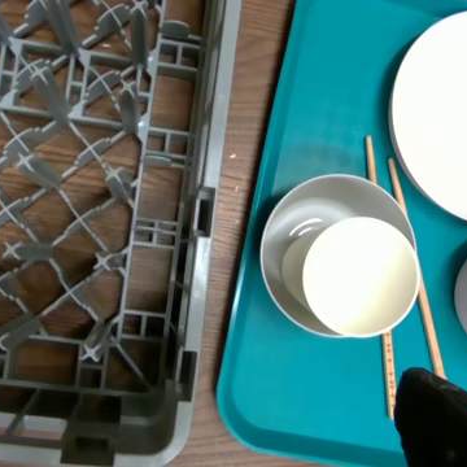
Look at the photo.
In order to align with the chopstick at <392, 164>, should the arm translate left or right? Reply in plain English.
Relative to my fingers, the chopstick at <392, 164> is on my right.
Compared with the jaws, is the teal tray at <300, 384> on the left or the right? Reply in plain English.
From the hand's current position, the teal tray at <300, 384> is to the right.
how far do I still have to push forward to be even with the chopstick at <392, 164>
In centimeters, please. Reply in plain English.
Depth-wise, along the approach, the chopstick at <392, 164> lies in front of the fingers by 28.1 centimeters.
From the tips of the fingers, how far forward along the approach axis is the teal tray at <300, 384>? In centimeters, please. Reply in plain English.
In the gripper's forward direction, the gap from the tips to the teal tray at <300, 384> measures 18.8 centimeters.
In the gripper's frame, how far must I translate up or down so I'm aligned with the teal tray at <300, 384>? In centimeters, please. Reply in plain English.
The up/down move of the end effector in its own frame that lines it up with the teal tray at <300, 384> is 19.2 centimeters down.
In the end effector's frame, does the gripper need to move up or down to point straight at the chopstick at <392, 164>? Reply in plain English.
In the tool frame, the vertical direction toward the chopstick at <392, 164> is down.
